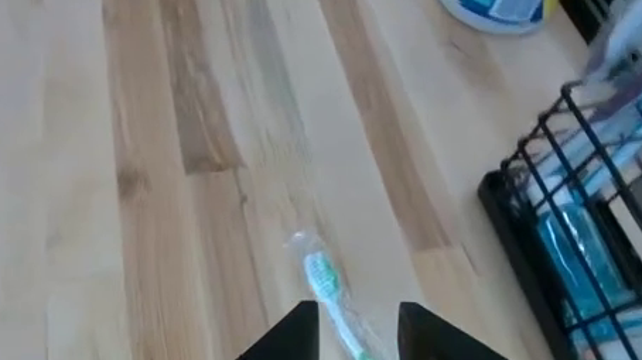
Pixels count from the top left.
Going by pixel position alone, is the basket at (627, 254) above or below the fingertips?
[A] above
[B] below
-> A
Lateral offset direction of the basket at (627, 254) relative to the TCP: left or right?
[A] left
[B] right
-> B
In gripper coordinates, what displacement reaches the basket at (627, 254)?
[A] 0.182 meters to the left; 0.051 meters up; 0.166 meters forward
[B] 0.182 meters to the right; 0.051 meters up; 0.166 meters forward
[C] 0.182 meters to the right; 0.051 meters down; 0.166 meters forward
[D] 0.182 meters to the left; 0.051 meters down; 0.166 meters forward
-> C
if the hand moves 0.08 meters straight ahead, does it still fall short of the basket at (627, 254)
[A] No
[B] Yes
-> B
